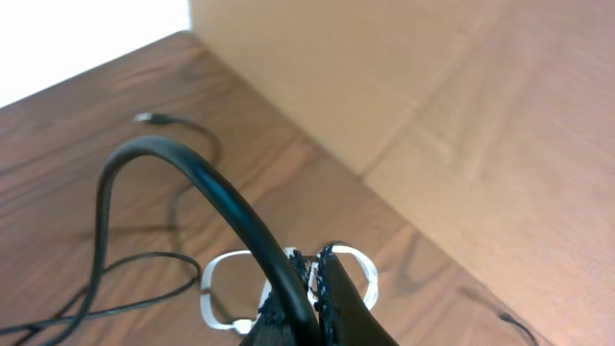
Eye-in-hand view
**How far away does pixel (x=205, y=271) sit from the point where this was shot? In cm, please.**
38.0

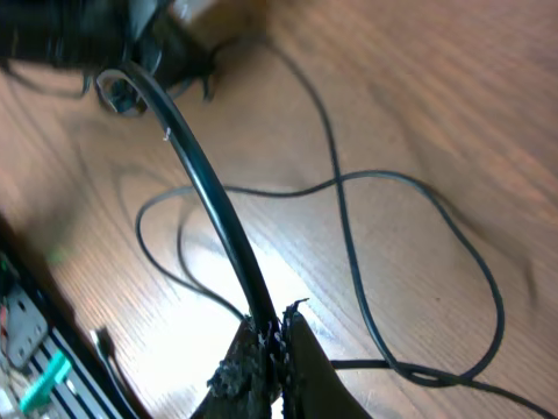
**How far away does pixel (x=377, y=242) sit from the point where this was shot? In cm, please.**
32.4

